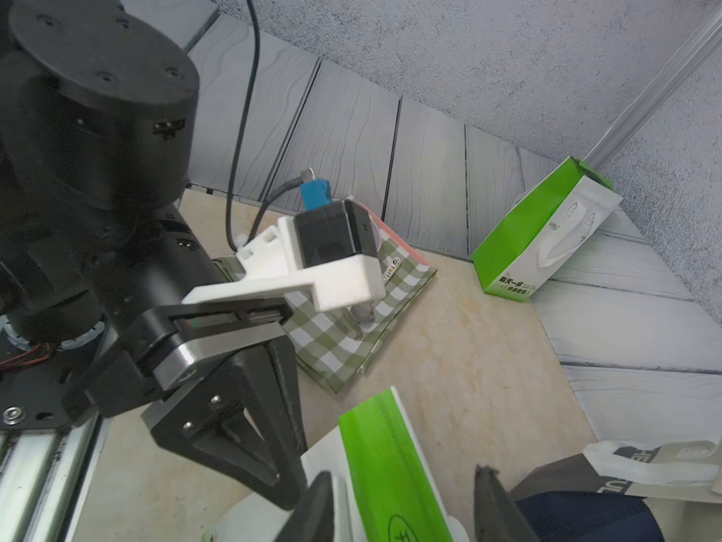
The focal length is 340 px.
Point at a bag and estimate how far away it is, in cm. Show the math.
Pixel: (559, 212)
Endpoints: (514, 205), (568, 257)
Size in the image = √((568 - 514)² + (257 - 205)²) = 75 px
Actual size ≈ 13.3 cm
Depth = focal length × actual size / size in the image = 340 × 13.3 / 75 = 60.3 cm
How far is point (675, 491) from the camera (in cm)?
27.4
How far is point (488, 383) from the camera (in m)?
0.538
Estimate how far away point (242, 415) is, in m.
0.192
